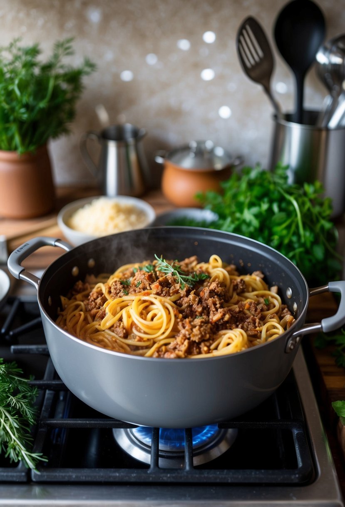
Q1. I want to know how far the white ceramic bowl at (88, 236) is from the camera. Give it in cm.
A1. 97.6

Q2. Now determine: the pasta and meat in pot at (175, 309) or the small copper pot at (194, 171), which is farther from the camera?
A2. small copper pot

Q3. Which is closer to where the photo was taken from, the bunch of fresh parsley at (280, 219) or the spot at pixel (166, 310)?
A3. spot at pixel (166, 310)

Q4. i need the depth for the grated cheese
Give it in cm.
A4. 100.7

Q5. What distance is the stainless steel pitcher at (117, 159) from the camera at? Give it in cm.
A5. 107.9

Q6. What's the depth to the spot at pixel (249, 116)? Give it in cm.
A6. 112.7

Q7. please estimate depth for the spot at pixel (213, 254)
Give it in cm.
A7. 88.1

